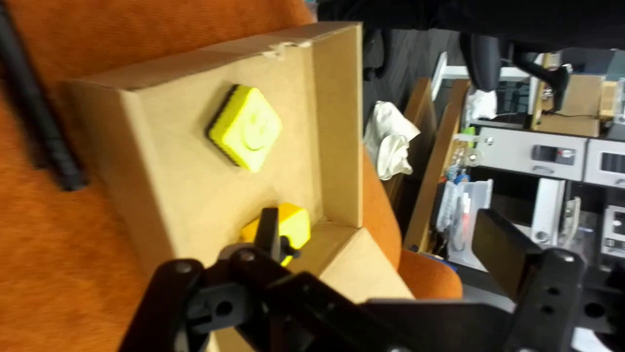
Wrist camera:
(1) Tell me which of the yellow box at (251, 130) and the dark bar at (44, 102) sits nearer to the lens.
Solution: The dark bar is closer to the camera.
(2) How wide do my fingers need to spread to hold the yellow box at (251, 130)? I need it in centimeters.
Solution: About 5.3 cm.
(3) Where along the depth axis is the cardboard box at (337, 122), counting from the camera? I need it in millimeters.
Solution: It's 386 mm away.
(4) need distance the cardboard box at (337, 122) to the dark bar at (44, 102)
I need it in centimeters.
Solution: I'd say 26.8 cm.
